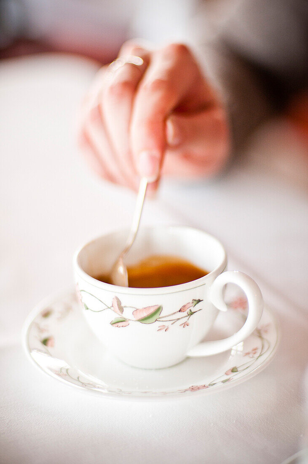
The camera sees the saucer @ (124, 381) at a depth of 302 millimeters.
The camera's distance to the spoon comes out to 350 millimeters.
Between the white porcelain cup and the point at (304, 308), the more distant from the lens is the point at (304, 308).
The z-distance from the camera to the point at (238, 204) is 486 millimeters.
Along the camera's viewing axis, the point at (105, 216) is 492 millimeters out.
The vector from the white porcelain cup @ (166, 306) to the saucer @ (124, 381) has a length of 48 millimeters.
